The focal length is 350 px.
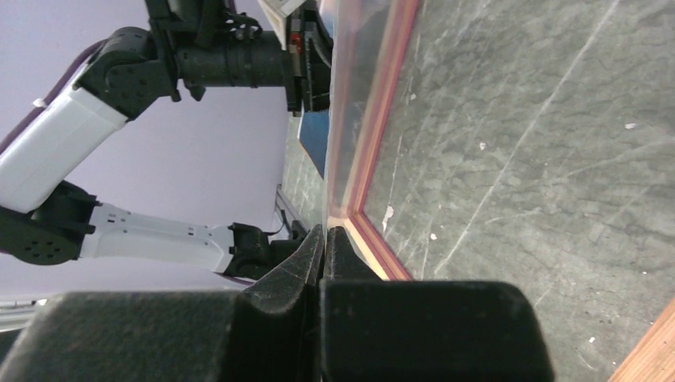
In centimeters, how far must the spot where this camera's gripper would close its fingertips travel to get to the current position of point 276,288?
7.2

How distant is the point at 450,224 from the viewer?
0.294 meters

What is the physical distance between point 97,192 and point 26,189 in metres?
0.407

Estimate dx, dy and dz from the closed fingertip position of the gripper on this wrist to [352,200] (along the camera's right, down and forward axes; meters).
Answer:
(0.017, -0.005, 0.306)

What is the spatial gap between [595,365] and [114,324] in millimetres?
236

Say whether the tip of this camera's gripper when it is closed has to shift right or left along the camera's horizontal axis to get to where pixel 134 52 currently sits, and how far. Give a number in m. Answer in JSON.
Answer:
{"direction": "left", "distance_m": 0.190}

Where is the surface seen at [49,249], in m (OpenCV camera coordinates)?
(-0.363, 0.074, 0.421)

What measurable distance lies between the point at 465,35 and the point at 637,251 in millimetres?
202

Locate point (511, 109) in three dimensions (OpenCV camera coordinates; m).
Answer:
(0.117, -0.056, 0.241)

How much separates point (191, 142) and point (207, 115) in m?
0.072

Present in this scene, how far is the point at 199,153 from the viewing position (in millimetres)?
794

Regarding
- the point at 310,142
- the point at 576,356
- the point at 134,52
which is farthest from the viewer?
the point at 310,142

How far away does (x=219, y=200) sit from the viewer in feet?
2.774

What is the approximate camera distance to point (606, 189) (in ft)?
0.601

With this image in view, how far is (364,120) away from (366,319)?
0.396 meters

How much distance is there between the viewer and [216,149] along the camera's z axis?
0.803 metres

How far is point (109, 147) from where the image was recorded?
0.724 metres

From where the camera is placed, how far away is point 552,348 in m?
0.208

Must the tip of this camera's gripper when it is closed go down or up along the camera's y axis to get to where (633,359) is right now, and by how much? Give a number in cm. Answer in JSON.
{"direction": "down", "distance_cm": 6.5}

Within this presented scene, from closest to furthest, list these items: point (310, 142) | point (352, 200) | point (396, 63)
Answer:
point (396, 63), point (352, 200), point (310, 142)

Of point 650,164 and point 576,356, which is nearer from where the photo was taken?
point 650,164

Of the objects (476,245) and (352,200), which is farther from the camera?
(352,200)

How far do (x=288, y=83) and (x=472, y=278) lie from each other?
0.827 feet

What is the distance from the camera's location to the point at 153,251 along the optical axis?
1.633 ft

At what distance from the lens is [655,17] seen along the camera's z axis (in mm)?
166

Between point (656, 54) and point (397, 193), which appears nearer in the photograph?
point (656, 54)

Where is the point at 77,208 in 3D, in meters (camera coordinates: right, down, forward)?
(-0.347, 0.024, 0.446)
